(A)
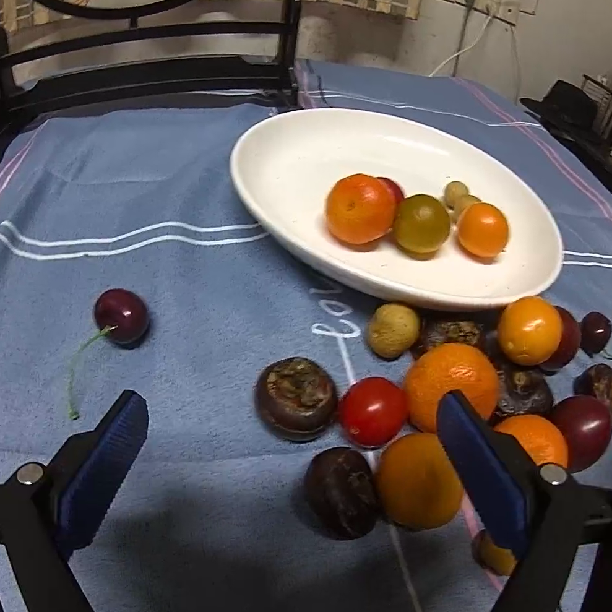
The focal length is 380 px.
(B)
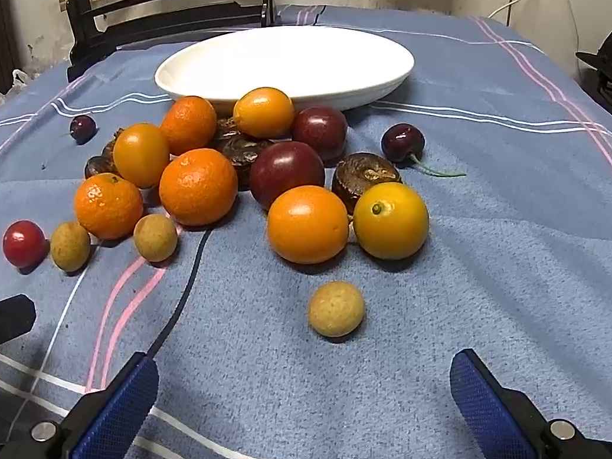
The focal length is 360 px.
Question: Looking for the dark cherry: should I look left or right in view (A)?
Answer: Left

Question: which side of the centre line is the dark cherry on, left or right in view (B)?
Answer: Right

